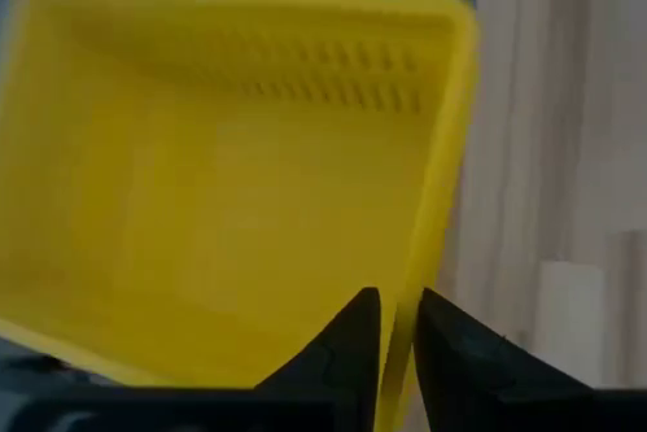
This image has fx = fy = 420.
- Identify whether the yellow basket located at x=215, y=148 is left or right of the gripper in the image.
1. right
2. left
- 2.
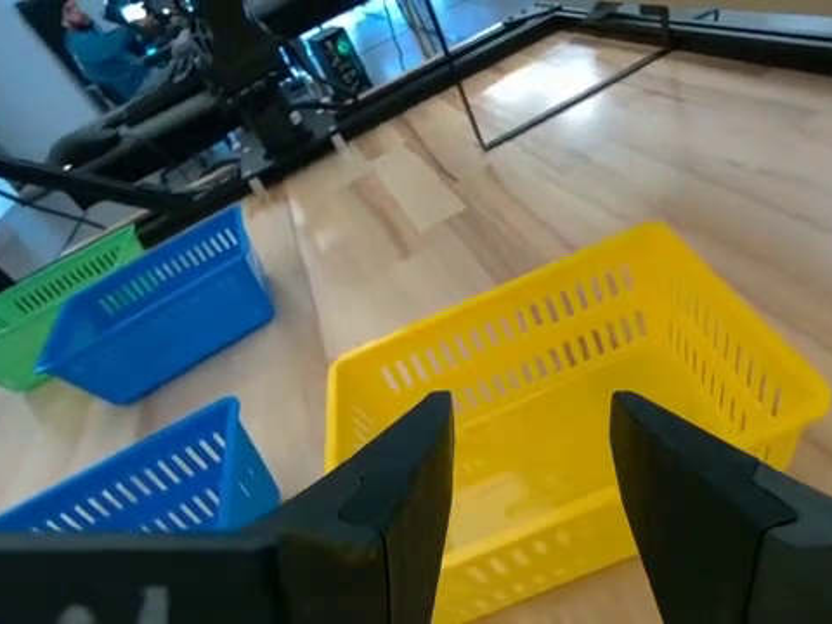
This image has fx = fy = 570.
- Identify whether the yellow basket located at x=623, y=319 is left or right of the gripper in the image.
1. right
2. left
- 1.
